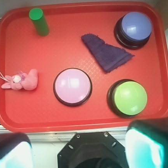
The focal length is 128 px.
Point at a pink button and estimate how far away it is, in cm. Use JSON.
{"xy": [72, 86], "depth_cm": 26.1}
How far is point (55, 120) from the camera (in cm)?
28.4
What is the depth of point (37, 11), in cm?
23.9
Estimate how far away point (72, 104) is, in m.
0.264
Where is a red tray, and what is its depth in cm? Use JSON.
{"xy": [80, 116], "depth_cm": 28.3}
